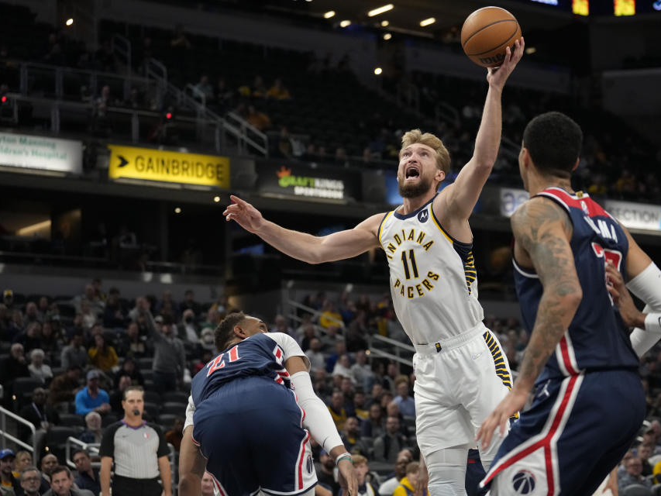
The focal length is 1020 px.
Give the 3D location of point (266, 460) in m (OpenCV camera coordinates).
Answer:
(-0.34, 1.14, 5.47)

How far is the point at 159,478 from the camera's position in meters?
11.7

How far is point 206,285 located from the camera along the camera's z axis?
1069 inches

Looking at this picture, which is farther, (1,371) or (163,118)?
(163,118)

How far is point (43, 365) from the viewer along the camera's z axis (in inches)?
618

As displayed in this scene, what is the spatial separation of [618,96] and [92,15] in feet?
66.6

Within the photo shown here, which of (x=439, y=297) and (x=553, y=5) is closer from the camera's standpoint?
(x=439, y=297)

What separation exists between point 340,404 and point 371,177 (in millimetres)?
12109

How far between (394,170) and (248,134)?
4336 mm

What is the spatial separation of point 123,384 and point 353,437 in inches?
136

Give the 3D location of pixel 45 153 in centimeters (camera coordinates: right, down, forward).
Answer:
(-635, -211, 2274)

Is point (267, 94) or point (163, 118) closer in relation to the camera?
point (163, 118)

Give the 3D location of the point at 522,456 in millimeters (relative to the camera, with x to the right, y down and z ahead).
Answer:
(794, 863, 4188)

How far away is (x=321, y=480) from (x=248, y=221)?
21.7ft

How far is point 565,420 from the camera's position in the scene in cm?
413

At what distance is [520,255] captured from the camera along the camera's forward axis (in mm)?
4348

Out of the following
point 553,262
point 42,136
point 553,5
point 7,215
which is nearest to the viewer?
point 553,262

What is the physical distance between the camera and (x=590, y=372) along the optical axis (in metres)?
4.18

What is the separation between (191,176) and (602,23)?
21739 mm

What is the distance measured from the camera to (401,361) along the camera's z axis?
2012cm

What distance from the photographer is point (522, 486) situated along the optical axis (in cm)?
417

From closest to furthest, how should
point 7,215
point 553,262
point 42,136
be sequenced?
point 553,262 → point 42,136 → point 7,215

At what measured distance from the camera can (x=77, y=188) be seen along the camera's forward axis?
24.3m
